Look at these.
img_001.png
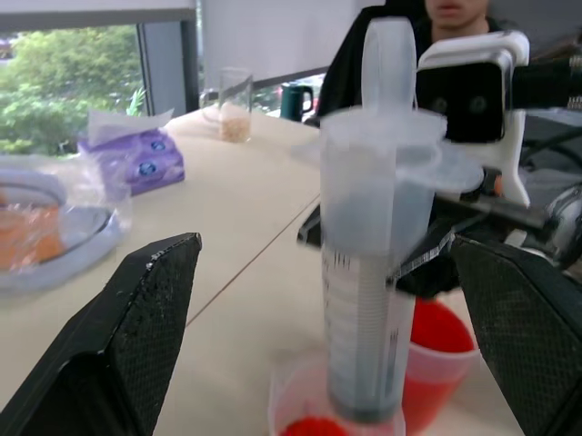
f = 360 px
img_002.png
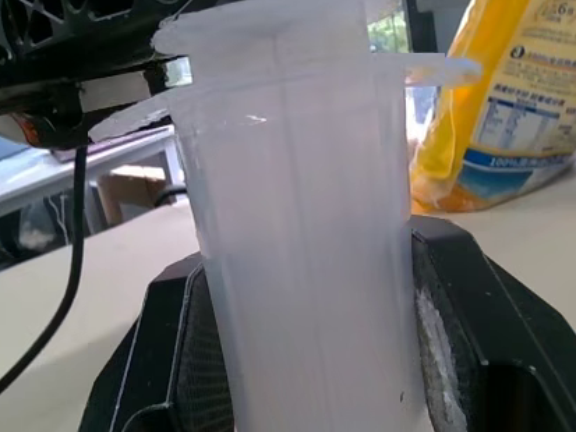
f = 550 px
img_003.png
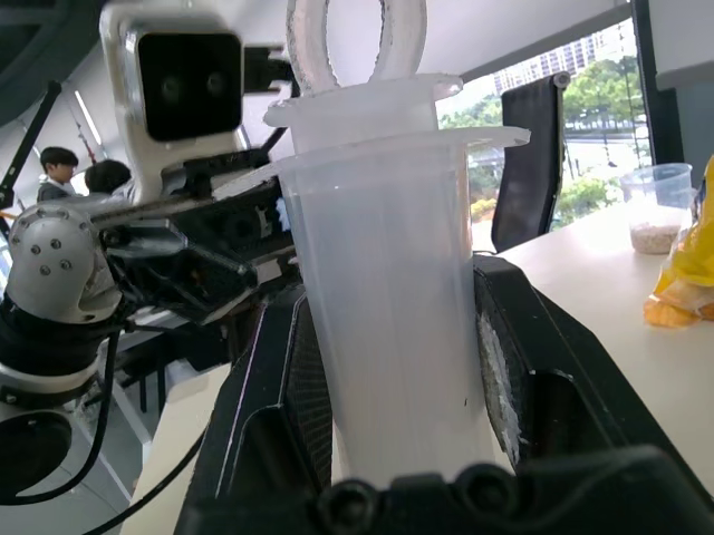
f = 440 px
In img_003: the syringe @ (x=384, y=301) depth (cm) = 7.8
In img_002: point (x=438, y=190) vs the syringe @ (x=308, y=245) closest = syringe @ (x=308, y=245)
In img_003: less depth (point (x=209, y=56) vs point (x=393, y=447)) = point (x=393, y=447)
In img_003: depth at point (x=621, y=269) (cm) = 49.4
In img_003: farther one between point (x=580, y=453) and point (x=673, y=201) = point (x=673, y=201)
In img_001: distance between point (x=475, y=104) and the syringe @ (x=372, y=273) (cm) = 9.6
